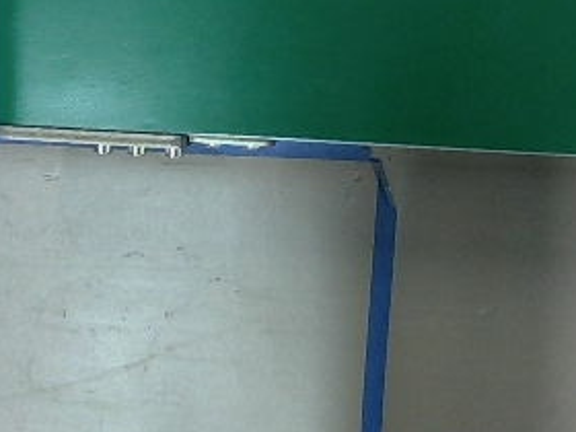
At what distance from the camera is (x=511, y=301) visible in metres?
0.455

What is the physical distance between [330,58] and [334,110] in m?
0.020

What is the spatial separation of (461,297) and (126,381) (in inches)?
6.58

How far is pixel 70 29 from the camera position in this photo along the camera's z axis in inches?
14.66

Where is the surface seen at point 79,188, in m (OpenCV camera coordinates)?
(-0.098, -0.013, 0.452)

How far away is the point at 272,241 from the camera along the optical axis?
454mm

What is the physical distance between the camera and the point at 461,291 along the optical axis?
455 mm

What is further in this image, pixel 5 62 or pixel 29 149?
pixel 29 149

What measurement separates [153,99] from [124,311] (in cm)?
12.9

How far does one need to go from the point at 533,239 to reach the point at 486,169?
41 mm

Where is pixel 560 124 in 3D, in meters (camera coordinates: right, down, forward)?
(0.107, -0.036, 0.372)

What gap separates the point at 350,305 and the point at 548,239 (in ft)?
0.324

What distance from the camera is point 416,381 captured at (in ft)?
1.518

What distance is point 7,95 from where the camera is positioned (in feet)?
1.237

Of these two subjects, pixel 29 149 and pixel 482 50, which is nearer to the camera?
pixel 482 50

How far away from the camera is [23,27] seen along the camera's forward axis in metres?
0.373

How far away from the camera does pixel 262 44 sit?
37.1 centimetres

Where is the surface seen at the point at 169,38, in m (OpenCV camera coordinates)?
(-0.046, -0.069, 0.372)

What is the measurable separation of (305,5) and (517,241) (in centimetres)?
16.1

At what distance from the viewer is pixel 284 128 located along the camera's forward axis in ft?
1.231
